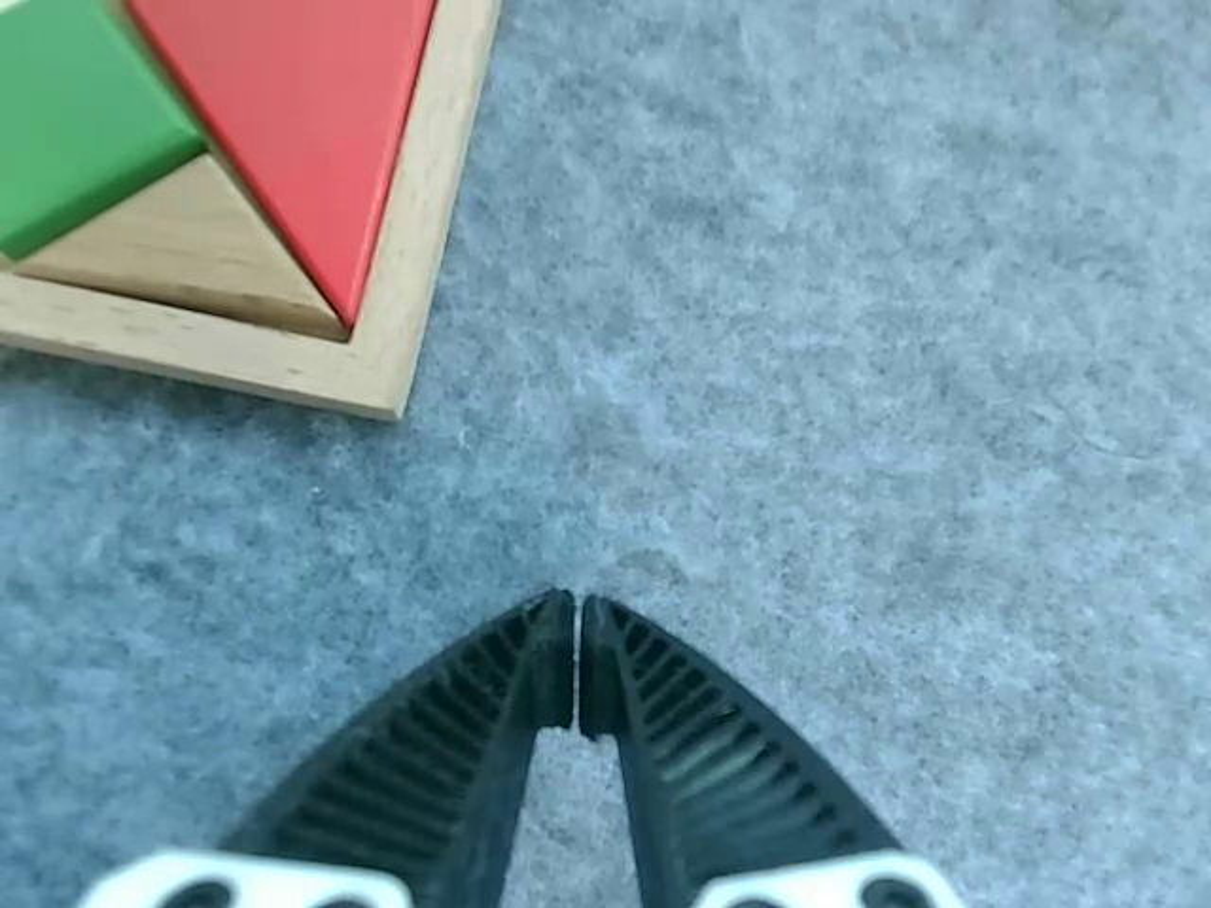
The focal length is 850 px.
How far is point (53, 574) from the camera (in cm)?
13.0
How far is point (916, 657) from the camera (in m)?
0.148
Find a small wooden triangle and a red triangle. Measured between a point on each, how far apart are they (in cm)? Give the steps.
Small wooden triangle: pixel (186, 244), depth ≈ 13.4 cm
Red triangle: pixel (299, 84), depth ≈ 13.9 cm
Offset across the image ≈ 3.2 cm
Depth offset = 13.9 − 13.4 = 0.5 cm
Straight-line distance = √(offset across the image² + depth offset²) = √(3.2² + 0.5²) = 3.2 cm
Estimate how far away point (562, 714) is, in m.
0.117
